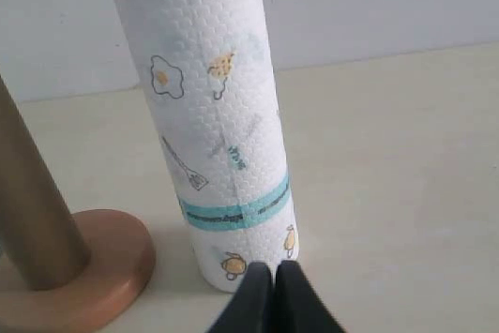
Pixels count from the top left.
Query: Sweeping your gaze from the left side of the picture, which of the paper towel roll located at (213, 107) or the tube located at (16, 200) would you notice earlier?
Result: the tube
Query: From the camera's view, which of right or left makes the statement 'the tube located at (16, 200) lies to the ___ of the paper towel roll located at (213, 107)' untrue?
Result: right
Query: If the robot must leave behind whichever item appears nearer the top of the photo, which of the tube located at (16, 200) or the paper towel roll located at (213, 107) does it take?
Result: the tube
